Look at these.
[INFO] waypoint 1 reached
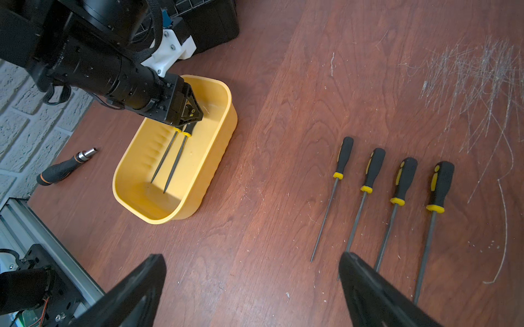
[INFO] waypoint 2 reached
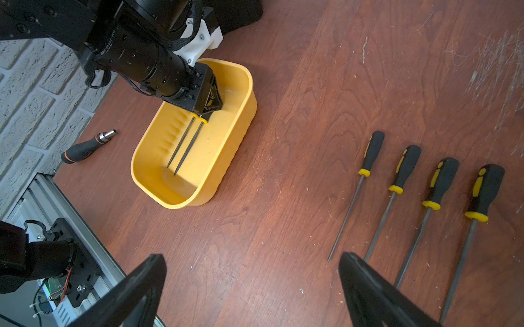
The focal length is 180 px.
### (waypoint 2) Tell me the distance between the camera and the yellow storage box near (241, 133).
31.2 cm

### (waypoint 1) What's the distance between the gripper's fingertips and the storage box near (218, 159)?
24.4 cm

